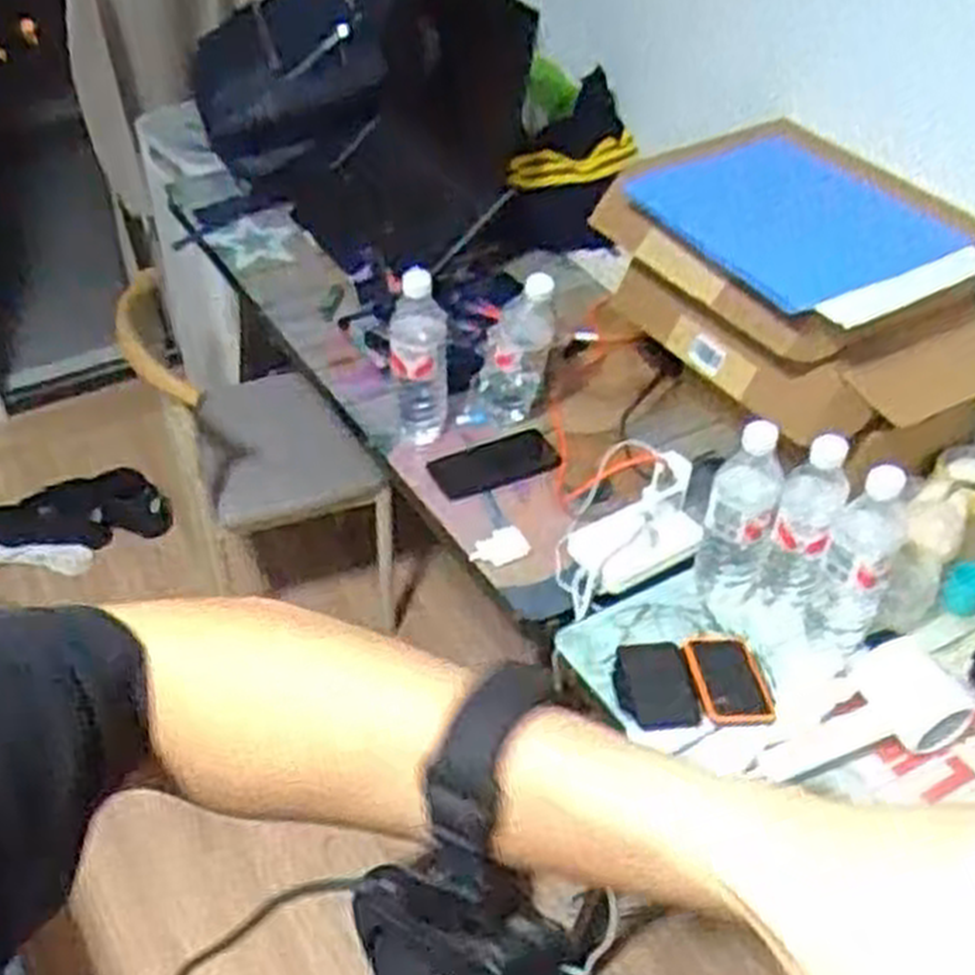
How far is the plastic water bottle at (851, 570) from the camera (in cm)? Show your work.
Opposite edges: (889, 463), (831, 649)
Real size ≈ 19.8 cm
Size in pixels = √((889 − 831)² + (649 − 463)²) = 195 px
Focal length ≈ 1080 px
Distance from the camera = focal length × real size / size in pixels = 1080 × 19.8 / 195 = 109.7 cm
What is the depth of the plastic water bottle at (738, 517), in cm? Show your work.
Opposite edges: (764, 420), (713, 615)
Real size ≈ 21.3 cm
Size in pixels = √((764 − 713)² + (615 − 420)²) = 202 px
Distance from the camera = focal length × real size / size in pixels = 1080 × 21.3 / 202 = 113.9 cm
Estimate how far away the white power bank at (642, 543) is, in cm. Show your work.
Opposite edges: (579, 574), (694, 517)
Real size ≈ 14.6 cm
Size in pixels = √((694 − 579)² + (574 − 517)²) = 128 px
Distance from the camera = focal length × real size / size in pixels = 1080 × 14.6 / 128 = 123.2 cm
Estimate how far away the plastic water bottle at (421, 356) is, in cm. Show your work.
Opposite edges: (418, 266), (418, 446)
Real size ≈ 22.3 cm
Size in pixels = 446 − 266 = 180 px
Distance from the camera = focal length × real size / size in pixels = 1080 × 22.3 / 180 = 133.8 cm
